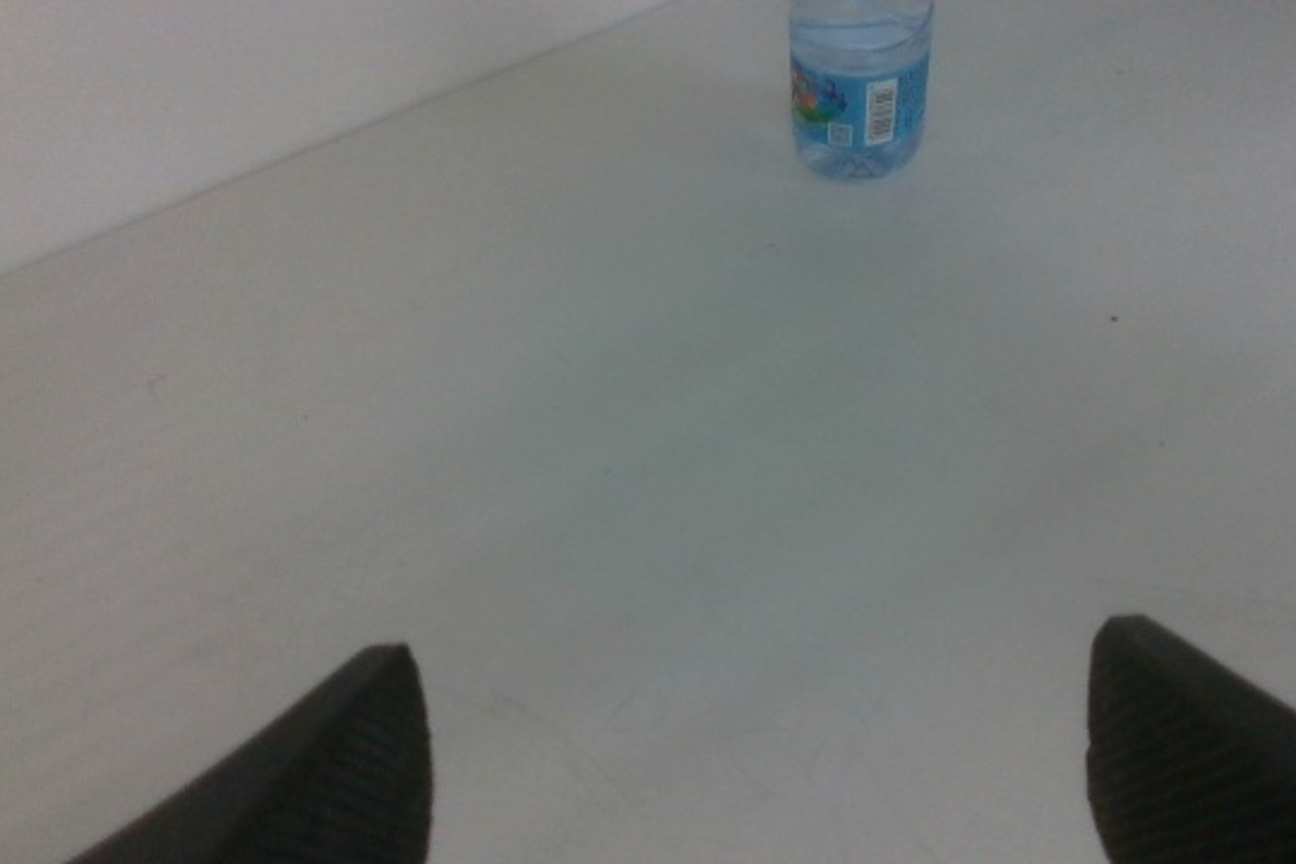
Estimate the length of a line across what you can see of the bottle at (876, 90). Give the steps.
Real size: about 6.2 cm
Endpoints: (793, 90), (925, 90)
Apparent size = 925 - 793 = 132 px
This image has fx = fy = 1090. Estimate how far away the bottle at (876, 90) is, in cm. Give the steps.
Depth = focal length * real size / apparent size = 1090 * 6.2 / 132 = 51.2 cm
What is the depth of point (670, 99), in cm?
61.8
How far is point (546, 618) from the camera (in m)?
0.399
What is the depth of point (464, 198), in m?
0.577
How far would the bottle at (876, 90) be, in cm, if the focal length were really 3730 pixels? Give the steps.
Depth = focal length * real size / apparent size = 3730 * 6.2 / 132 = 175.2 cm
